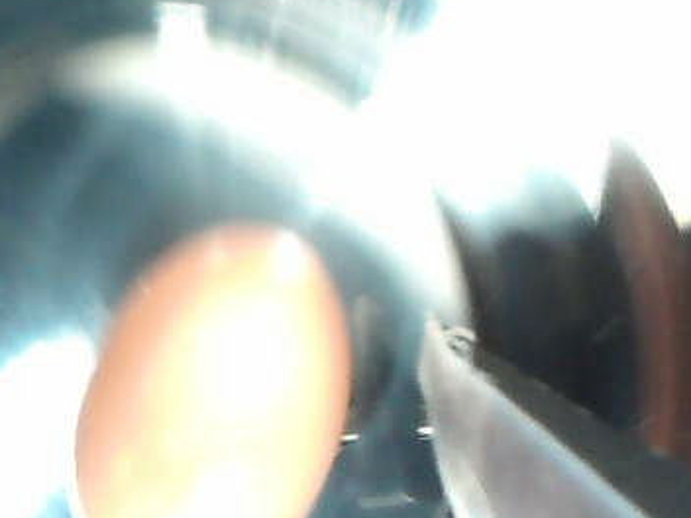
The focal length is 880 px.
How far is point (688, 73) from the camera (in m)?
0.136
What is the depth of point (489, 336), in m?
0.187
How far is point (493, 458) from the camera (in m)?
0.112
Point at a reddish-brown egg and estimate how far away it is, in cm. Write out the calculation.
Position in the image: (211, 405)
Edges: (94, 370), (335, 454)
Span in pixels = √((335 − 94)² + (454 − 370)²) = 255 px
Real span ≈ 4.8 cm
Distance from the camera = focal length × real span ÷ span in pixels = 880 × 4.8 ÷ 255 = 16.6 cm
